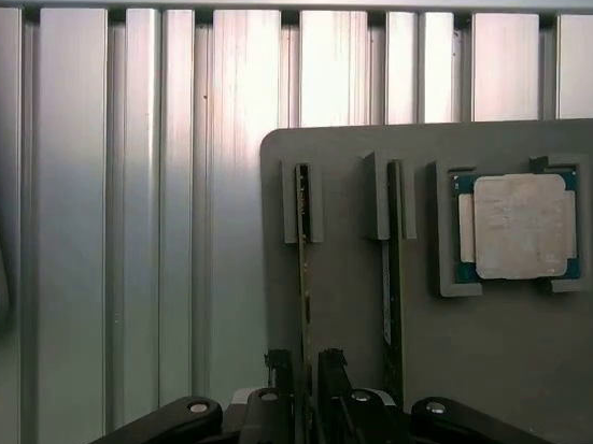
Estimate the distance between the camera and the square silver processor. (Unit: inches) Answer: approximately 6.8 inches
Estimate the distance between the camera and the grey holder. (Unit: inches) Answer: approximately 7.4 inches
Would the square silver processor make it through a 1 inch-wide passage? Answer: no
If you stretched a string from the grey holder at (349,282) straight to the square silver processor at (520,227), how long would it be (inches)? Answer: approximately 2.9 inches
